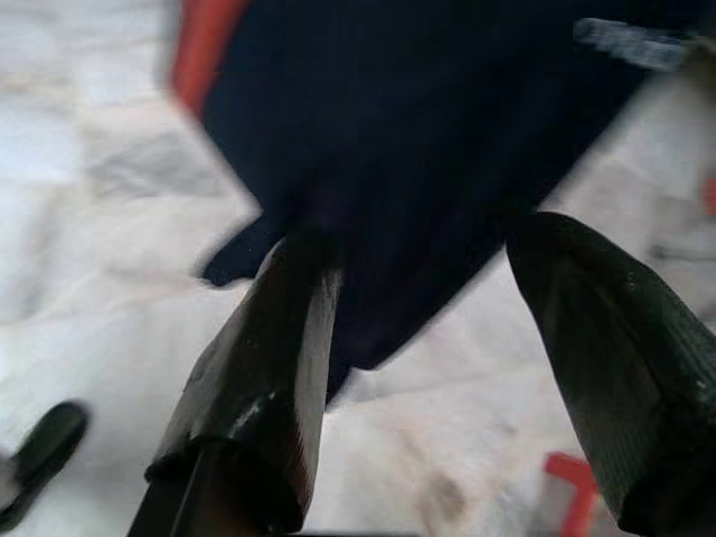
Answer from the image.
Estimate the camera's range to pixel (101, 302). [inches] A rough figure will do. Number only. 31
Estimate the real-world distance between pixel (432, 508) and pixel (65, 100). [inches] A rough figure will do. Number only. 41
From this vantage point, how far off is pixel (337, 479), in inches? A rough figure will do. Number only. 31
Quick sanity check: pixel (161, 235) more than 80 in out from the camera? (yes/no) no
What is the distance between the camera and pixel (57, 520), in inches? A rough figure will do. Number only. 26
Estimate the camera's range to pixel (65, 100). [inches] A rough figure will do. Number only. 34
